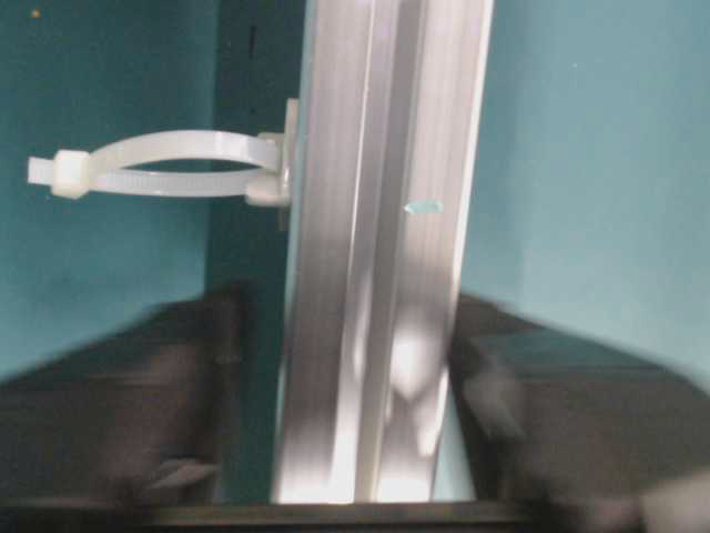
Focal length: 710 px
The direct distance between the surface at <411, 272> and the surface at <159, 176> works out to 2 inches.
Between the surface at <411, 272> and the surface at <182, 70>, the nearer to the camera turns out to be the surface at <411, 272>.
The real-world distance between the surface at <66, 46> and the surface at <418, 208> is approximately 4 inches.
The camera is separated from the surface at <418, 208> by 5 inches.
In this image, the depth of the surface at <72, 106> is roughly 7 inches.
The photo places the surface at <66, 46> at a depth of 7 inches.
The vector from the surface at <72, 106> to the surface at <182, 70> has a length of 1 inch.
